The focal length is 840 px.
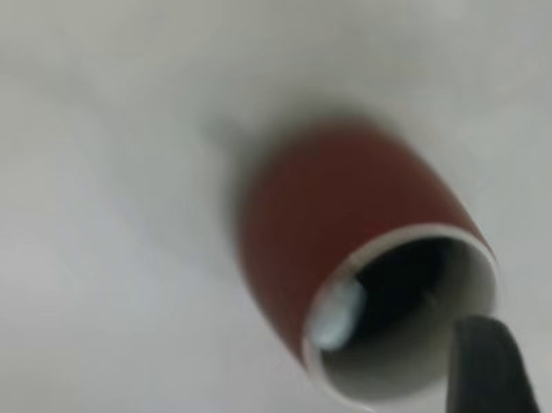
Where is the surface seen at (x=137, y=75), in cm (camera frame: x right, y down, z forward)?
(-5.3, -5.1, 32.9)

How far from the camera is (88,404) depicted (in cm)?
39.8

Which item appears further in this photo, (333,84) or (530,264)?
(530,264)

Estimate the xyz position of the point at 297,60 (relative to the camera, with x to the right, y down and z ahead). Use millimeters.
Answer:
(9, -60, 345)

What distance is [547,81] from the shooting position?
0.384 meters

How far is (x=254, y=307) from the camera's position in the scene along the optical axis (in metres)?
0.398

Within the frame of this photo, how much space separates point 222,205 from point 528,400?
274mm

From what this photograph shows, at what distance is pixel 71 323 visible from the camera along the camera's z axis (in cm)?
37.5

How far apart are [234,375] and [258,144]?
12.4 cm

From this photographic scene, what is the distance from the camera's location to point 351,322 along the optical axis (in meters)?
0.353

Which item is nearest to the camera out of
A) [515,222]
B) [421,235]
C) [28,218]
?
[421,235]

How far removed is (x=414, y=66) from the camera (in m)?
0.361

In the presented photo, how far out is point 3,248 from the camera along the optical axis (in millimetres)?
349

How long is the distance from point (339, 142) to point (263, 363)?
5.09 inches

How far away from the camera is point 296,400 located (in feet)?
1.421

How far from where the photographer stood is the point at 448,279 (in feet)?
1.136

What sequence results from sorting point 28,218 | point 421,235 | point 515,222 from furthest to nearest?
point 515,222, point 28,218, point 421,235

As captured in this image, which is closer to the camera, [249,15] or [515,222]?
[249,15]

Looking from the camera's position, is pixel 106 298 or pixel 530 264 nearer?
pixel 106 298

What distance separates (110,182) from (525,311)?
0.770 feet

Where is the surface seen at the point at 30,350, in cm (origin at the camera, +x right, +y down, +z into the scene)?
(-10.6, 6.3, 37.6)

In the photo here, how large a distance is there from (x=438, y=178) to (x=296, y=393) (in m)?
0.145

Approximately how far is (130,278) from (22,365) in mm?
61
